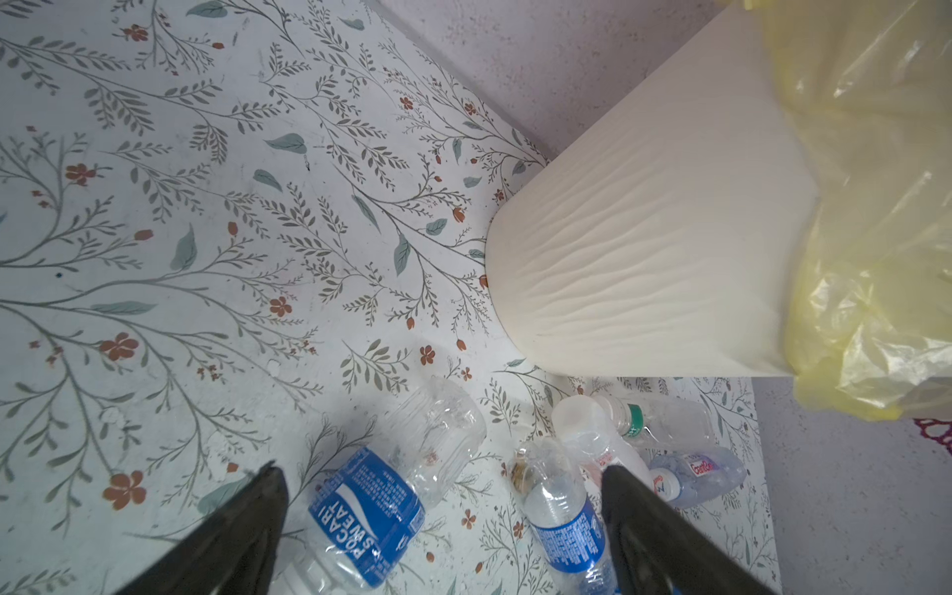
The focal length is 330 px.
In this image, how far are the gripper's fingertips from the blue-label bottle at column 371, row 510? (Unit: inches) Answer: 5.1 in.
